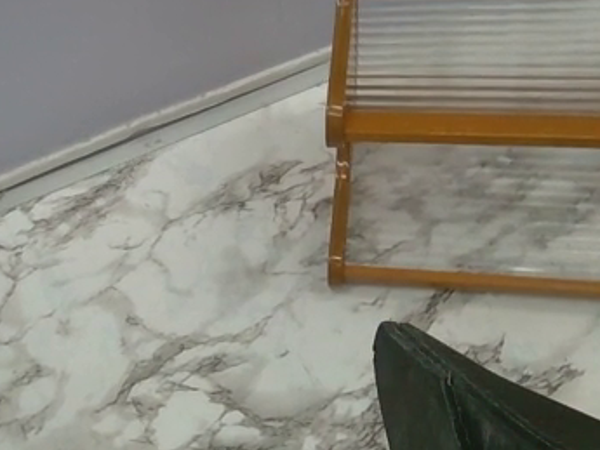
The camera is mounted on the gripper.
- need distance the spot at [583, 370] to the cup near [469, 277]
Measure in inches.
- cup not found
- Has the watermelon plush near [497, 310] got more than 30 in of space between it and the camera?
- watermelon plush not visible
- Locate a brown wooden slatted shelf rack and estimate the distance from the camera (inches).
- [550, 54], 24.7 in
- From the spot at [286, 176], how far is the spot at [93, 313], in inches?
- 8.1 in
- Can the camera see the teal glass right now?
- no
